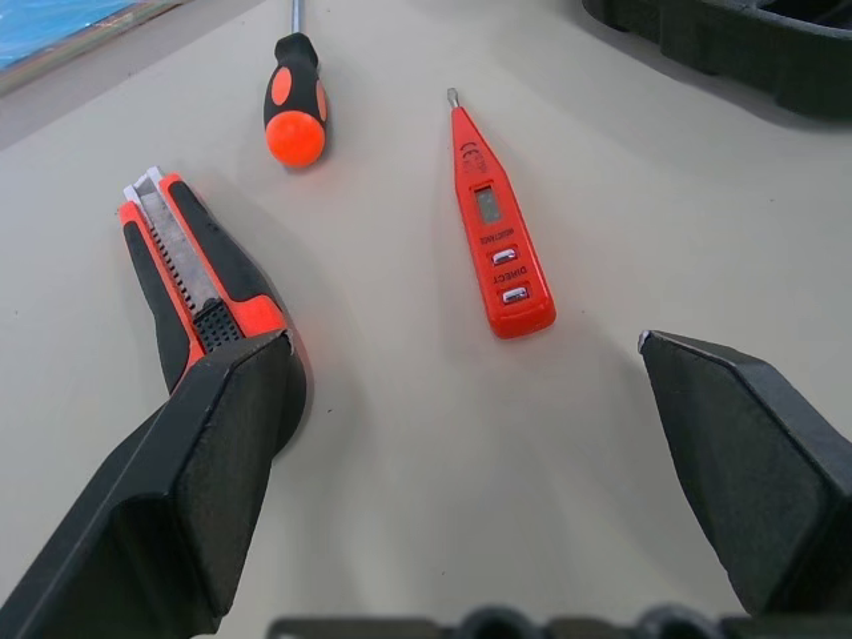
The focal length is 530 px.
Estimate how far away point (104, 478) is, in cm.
6.1
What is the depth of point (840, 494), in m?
0.057
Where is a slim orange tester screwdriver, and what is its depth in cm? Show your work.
Location: (513, 285)
Opposite edges: (463, 220), (516, 202)
Span in the image = √((516 − 463)² + (220 − 202)²) = 56 px
Real span ≈ 1.5 cm
Depth = focal length × real span / span in the image = 530 × 1.5 / 56 = 14.2 cm
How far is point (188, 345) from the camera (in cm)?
14.8
